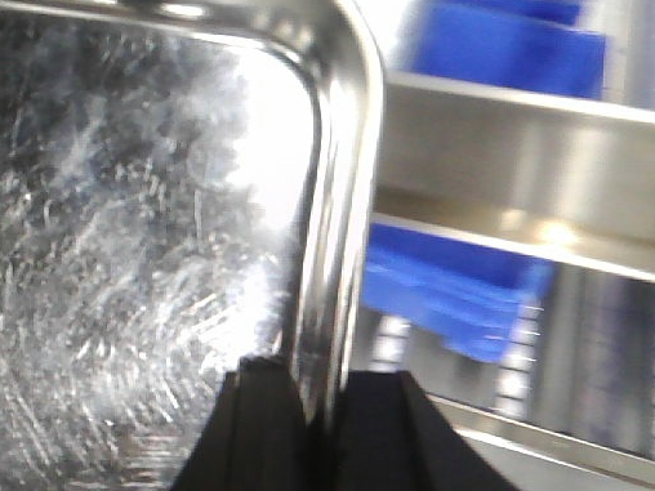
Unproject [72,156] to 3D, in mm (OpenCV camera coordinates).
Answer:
(-62, -22, 154)

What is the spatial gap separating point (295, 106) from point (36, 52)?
0.225 feet

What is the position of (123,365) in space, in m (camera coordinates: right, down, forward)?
(-0.046, 0.027, 0.143)

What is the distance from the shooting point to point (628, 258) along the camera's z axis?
26.0cm

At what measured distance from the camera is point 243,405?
9.8cm

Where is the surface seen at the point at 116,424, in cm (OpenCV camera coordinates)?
(-4.7, 4.0, 14.1)

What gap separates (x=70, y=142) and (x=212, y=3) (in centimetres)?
4.8

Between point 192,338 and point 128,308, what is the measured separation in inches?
0.67

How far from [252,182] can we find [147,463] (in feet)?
0.218

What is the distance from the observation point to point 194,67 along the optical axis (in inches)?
5.98

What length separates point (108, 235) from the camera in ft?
0.491

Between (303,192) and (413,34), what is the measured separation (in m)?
0.231

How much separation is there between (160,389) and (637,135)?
7.14 inches

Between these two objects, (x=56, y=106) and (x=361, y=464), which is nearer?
(x=361, y=464)

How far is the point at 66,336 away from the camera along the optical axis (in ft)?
0.480

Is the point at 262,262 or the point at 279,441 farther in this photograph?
the point at 262,262

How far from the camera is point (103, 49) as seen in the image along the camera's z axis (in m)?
0.156

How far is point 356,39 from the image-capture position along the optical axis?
0.436 ft

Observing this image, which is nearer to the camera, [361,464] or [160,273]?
[361,464]

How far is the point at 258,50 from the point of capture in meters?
0.149

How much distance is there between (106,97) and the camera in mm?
154
